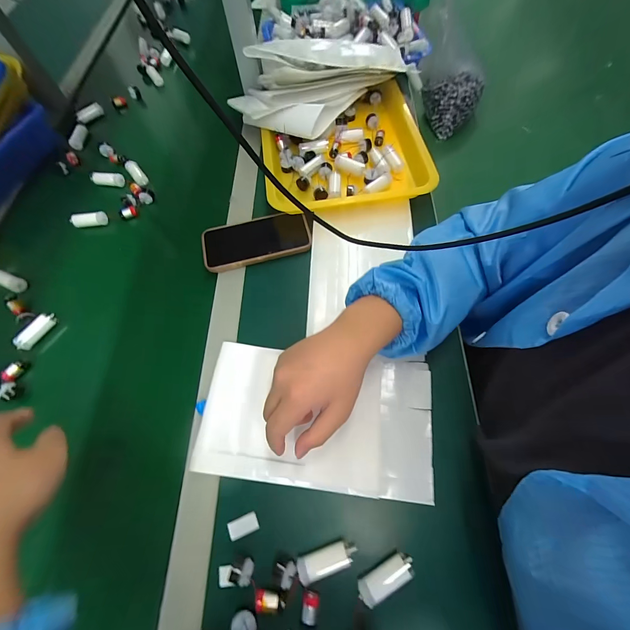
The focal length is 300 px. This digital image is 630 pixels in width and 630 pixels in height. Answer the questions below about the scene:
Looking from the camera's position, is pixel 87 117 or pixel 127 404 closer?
pixel 127 404

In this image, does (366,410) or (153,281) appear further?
(153,281)

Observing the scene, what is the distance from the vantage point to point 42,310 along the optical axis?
46.4 centimetres

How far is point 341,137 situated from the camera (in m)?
0.521

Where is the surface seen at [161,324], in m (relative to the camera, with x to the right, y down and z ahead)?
(-0.300, 0.018, 0.583)

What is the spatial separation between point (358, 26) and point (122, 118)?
554 mm

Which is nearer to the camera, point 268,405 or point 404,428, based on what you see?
point 268,405

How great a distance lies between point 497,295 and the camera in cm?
32.9

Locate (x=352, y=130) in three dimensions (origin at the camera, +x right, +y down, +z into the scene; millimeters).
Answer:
(65, -321, 519)

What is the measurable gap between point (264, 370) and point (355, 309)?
14.4 cm

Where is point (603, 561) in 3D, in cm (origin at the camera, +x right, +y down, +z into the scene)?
(15.4, 13.2, 15.9)

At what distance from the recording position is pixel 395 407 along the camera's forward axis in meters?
0.357

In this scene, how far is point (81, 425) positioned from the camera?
45.9 cm

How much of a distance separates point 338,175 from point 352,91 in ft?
0.560

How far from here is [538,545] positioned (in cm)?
20.2

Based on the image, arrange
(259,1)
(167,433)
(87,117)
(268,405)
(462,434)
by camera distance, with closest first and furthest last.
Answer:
(268,405) → (462,434) → (167,433) → (87,117) → (259,1)

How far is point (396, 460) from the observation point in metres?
0.335

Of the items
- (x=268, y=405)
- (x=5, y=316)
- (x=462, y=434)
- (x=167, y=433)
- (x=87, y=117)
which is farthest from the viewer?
(x=87, y=117)

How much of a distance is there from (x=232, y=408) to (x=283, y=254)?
228 millimetres

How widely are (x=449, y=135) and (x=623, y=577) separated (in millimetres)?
2012

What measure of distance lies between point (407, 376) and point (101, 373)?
0.491 metres

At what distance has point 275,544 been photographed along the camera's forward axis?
0.304 meters

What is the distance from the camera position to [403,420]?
13.80 inches
